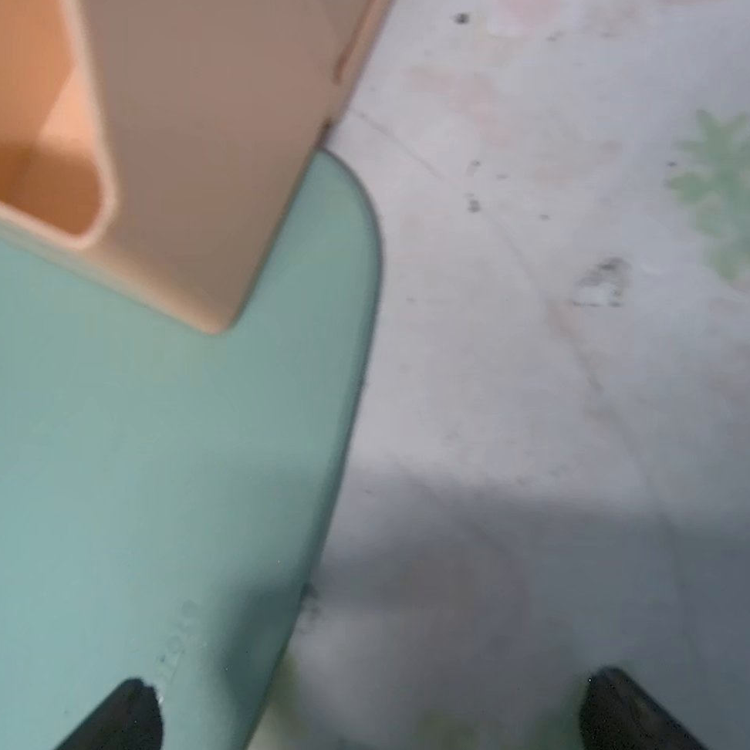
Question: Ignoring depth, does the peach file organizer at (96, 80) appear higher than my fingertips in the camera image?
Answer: Yes.

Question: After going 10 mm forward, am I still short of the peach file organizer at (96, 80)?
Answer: yes

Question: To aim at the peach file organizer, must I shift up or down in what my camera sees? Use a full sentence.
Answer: To be aimed dead at the peach file organizer, I should move in my camera view up.

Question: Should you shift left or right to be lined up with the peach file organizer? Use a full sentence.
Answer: In the photo, the peach file organizer is found to the left of the gripper.

